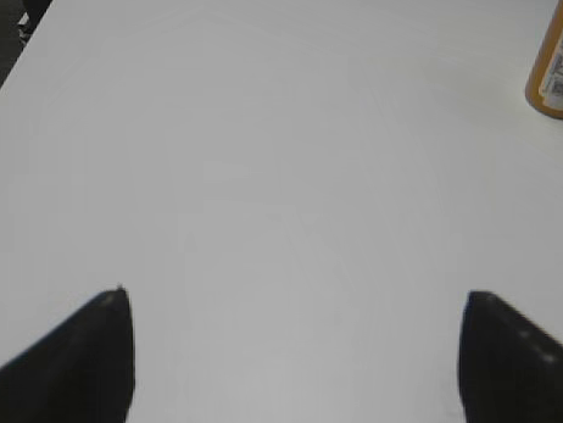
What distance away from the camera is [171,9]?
1.974ft

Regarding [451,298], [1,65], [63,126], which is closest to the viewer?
[451,298]

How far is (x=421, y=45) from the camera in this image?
54.1cm

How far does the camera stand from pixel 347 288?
0.394 meters

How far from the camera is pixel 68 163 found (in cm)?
47.8

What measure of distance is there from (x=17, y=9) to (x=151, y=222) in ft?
5.230

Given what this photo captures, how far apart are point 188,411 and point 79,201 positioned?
7.31 inches

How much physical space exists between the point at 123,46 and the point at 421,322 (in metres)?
0.380

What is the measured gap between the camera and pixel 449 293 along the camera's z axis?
388 mm

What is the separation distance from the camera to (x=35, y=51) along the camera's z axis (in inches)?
22.48

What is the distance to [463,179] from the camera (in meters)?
0.443

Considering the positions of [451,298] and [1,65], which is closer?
[451,298]

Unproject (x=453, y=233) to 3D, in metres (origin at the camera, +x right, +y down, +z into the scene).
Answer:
(0.119, 0.015, 0.415)

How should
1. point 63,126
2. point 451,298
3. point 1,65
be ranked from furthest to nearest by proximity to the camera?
point 1,65 > point 63,126 > point 451,298

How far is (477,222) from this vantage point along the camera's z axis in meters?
0.419

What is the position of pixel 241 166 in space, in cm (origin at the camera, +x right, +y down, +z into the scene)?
(-3.1, -3.5, 46.4)

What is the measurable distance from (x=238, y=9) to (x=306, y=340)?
1.193 feet

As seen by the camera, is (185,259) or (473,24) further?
(473,24)

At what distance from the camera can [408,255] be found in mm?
407

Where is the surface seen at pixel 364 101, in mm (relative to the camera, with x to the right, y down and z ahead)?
(71, -93, 501)

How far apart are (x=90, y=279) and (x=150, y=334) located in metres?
0.062

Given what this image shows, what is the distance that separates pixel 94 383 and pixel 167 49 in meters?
0.501
